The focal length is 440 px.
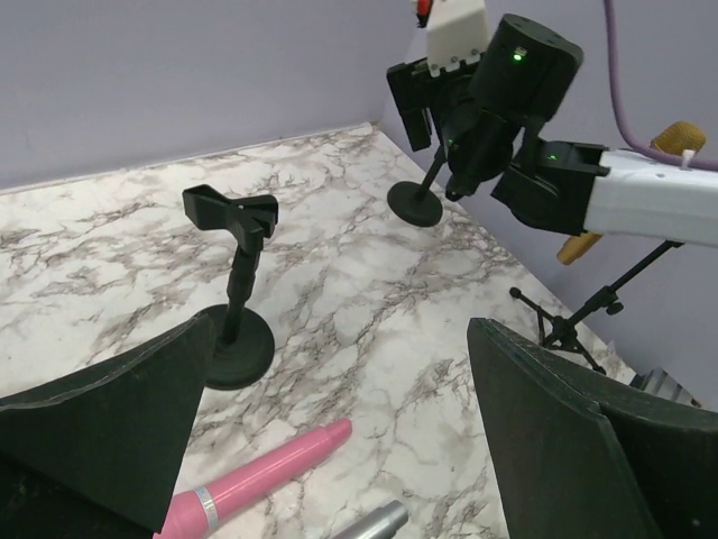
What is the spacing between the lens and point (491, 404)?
4.90 inches

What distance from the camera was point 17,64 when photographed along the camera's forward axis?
0.473 meters

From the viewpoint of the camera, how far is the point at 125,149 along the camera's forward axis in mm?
631

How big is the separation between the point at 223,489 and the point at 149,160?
50.4 cm

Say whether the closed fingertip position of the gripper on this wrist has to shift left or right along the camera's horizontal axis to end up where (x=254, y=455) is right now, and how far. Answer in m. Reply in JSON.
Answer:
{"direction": "left", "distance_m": 0.106}

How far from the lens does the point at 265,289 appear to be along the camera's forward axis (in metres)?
0.595

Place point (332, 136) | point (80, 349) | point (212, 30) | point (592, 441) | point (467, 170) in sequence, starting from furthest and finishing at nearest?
1. point (332, 136)
2. point (212, 30)
3. point (80, 349)
4. point (467, 170)
5. point (592, 441)

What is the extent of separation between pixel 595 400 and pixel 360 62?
85.2cm

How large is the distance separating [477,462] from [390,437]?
0.115m

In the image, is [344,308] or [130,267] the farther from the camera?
[344,308]

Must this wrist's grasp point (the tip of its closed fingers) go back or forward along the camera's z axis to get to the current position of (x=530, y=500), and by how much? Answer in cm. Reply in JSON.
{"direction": "back", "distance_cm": 5.1}

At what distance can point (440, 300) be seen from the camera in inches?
27.28

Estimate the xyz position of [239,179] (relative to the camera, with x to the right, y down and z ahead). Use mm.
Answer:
(-200, -156, 715)

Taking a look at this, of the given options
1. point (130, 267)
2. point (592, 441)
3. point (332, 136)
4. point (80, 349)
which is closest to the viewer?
point (592, 441)

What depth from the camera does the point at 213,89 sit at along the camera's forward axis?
0.655 m

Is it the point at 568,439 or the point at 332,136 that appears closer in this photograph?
the point at 568,439

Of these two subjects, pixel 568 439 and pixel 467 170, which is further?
pixel 467 170

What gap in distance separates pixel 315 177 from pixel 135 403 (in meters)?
0.717

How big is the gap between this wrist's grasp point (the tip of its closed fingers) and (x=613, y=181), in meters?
0.286

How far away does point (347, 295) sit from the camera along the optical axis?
63.4 cm

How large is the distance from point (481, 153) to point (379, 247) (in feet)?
1.193

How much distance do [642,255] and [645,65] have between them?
0.287 meters

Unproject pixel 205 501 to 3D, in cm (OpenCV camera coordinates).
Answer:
(-13.7, 19.9, 38.2)

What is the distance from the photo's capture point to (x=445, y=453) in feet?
1.743

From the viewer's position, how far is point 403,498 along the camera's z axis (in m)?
0.480

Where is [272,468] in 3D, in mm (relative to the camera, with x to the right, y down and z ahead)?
(-87, 186, 420)

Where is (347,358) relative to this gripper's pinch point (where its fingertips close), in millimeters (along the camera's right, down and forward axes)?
(-13, 89, 418)
